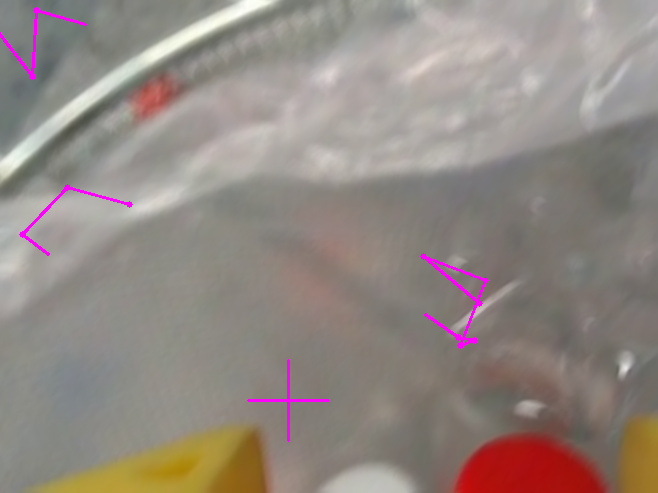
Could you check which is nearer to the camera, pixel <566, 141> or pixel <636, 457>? Pixel <636, 457>
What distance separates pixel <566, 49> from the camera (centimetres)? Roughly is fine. Approximately 11 cm
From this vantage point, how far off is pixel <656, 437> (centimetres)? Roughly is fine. Approximately 8 cm
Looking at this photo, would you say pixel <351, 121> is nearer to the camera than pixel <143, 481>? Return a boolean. False
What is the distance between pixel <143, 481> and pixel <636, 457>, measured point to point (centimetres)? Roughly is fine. Approximately 5 cm
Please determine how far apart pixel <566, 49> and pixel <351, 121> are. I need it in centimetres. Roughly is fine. Approximately 4 cm
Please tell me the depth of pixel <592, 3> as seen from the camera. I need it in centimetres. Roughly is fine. Approximately 11 cm
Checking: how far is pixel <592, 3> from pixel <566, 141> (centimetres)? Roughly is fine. Approximately 2 cm
